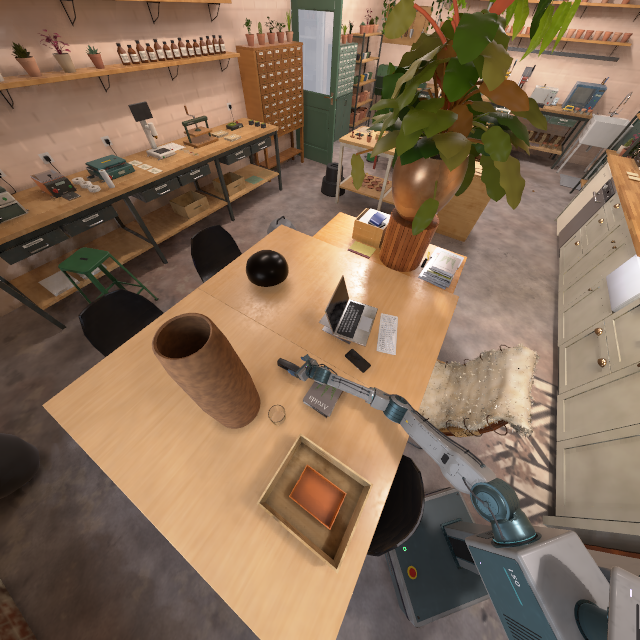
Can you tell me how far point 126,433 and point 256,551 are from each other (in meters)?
0.787

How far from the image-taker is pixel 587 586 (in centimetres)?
57.6

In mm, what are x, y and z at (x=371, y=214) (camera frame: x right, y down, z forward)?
(452, -926, 2091)

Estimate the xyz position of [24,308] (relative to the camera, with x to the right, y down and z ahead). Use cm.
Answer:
(-301.8, -11.7, 243.4)

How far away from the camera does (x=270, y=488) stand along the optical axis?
3.102 feet

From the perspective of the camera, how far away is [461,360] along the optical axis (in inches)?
88.59

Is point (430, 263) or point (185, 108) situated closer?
point (430, 263)

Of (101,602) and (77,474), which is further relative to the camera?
(77,474)

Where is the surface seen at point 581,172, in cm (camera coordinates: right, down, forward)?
(549.8, -310.1, 501.0)

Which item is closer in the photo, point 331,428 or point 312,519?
point 312,519

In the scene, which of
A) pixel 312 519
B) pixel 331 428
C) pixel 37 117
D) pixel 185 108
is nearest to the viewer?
pixel 312 519

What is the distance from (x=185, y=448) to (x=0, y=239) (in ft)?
7.043

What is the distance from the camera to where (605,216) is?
256.0 cm

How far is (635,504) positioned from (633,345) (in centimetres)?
99.1

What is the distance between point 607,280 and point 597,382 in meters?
1.005

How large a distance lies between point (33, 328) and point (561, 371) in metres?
4.864

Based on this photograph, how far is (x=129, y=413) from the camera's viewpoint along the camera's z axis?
1178 mm

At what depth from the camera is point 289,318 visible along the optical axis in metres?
1.560

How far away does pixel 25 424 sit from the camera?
5.896ft

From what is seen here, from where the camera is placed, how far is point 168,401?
1.219 m

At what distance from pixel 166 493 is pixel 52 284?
8.132ft

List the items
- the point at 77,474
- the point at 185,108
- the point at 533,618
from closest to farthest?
the point at 533,618 < the point at 77,474 < the point at 185,108

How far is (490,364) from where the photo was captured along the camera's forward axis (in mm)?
1366
